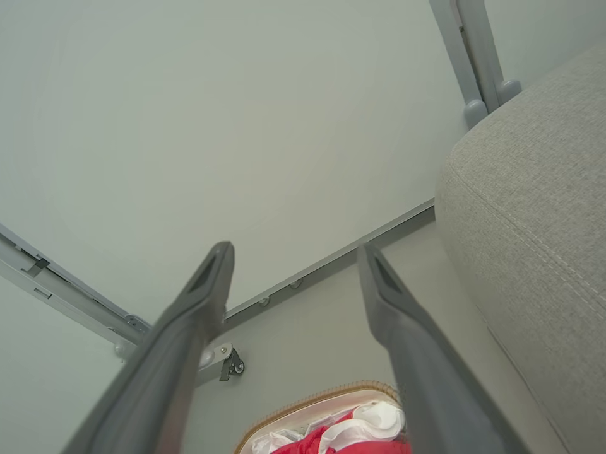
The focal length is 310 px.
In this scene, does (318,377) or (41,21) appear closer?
(41,21)

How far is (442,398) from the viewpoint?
0.062 meters

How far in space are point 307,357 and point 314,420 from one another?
23.7 centimetres

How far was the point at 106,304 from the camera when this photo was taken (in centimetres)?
80.5

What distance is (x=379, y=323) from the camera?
0.286 ft

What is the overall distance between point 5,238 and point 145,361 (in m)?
0.882

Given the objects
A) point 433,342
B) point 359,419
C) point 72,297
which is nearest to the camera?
point 433,342

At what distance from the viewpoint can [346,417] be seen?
443 mm

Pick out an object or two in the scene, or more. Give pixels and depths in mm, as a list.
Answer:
- seat (576, 221): 227 mm
- basket (309, 400): 461 mm

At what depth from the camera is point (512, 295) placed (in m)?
0.273

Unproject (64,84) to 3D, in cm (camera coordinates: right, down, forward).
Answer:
(-42.8, -25.7, 51.5)

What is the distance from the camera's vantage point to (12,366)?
0.518 meters

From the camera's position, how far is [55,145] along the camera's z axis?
571 millimetres

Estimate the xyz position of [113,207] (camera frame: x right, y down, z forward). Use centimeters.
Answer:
(-42.0, -4.4, 65.8)

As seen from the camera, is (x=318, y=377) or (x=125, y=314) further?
(x=125, y=314)

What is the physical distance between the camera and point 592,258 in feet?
0.684

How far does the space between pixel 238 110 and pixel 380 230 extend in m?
0.426

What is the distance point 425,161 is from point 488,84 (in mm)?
179
